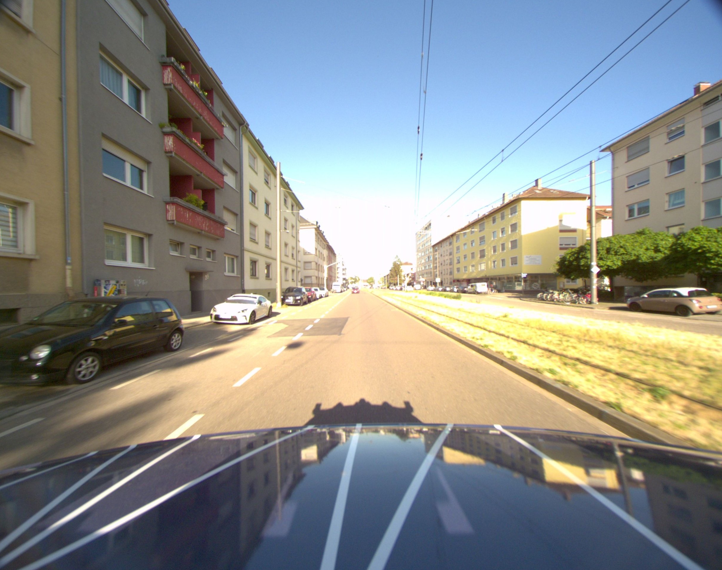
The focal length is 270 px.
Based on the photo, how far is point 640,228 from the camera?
25.0 metres

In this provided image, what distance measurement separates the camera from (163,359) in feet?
22.4

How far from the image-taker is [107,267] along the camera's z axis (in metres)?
9.89

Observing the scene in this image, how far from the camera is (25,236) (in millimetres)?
7330

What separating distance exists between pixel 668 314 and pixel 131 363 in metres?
23.9

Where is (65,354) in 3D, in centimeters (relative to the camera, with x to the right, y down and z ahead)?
(-487, 115, 441)

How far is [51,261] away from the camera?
26.0ft

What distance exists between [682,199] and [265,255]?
35.8 m

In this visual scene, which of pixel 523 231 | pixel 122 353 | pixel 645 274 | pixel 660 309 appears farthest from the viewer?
pixel 523 231

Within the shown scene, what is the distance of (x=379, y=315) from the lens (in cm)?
1427

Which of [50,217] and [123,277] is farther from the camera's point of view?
[123,277]

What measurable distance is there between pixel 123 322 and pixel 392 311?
1226 centimetres

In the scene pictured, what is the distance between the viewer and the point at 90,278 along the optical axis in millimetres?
8940

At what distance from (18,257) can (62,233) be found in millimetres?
1247

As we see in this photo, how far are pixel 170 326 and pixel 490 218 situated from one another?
187ft

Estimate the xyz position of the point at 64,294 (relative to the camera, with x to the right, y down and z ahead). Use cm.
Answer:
(-899, 29, 814)

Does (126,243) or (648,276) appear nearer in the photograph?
(126,243)

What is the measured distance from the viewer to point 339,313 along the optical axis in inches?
667

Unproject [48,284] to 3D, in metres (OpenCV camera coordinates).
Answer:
(-9.08, 0.00, 7.81)

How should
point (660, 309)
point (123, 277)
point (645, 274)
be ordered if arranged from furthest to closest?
point (645, 274) → point (660, 309) → point (123, 277)

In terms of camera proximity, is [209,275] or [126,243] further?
[209,275]

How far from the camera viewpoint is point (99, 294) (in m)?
8.91

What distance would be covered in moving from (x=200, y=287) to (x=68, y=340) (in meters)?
11.4
